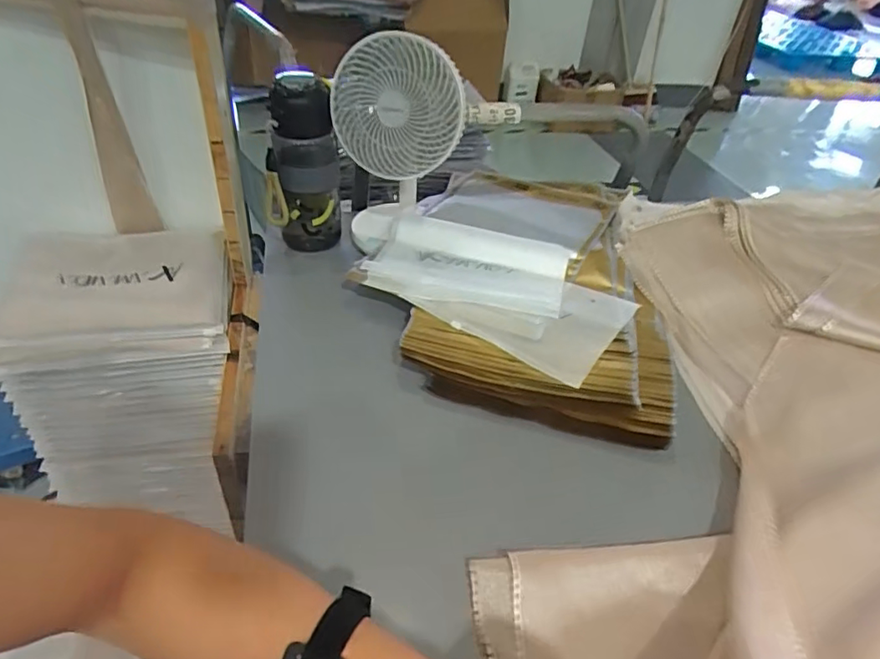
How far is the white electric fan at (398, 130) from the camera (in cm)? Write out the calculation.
Edge pixels: (344, 54), (449, 156)
Actual size ≈ 18.2 cm
Size in pixels = √((449 − 344)² + (156 − 54)²) = 146 px
Focal length ≈ 570 px
Depth = focal length × actual size / size in pixels = 570 × 18.2 / 146 = 71.1 cm
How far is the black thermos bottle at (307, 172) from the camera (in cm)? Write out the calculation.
Edge pixels: (301, 70), (304, 252)
Actual size ≈ 23.3 cm
Size in pixels = √((304 − 301)² + (252 − 70)²) = 182 px
Depth = focal length × actual size / size in pixels = 570 × 23.3 / 182 = 73.0 cm
